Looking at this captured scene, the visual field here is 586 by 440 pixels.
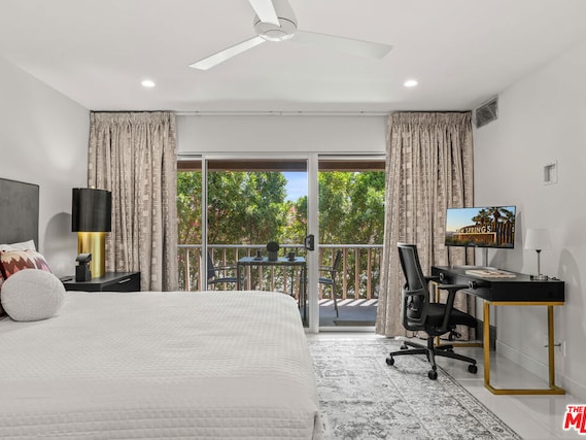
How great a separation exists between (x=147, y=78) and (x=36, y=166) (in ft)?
4.13

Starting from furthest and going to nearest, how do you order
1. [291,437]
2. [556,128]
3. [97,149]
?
1. [97,149]
2. [556,128]
3. [291,437]

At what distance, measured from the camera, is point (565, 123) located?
3102mm

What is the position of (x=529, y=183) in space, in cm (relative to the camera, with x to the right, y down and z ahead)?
(208, -32, 357)

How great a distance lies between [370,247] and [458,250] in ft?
3.49

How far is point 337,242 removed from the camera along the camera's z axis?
5.02 metres

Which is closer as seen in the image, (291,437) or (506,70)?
(291,437)

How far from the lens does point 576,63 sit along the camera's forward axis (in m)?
2.97

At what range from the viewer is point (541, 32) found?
2720 mm

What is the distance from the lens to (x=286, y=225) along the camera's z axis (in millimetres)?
4773

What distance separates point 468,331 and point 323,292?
1671 millimetres

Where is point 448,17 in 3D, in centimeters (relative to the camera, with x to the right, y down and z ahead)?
(96, -126, 251)

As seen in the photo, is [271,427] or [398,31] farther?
[398,31]

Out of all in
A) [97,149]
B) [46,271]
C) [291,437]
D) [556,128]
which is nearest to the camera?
[291,437]

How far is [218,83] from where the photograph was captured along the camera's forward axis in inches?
144

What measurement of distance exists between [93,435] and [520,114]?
4007 mm

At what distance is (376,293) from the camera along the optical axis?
5346mm

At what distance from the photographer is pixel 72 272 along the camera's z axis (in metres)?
4.18

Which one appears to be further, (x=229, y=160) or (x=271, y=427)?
(x=229, y=160)

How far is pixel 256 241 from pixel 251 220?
267mm

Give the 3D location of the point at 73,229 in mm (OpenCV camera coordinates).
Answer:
(-2064, 87, 3704)

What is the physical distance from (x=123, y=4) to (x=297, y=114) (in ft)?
8.32

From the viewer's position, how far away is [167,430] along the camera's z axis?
115 cm
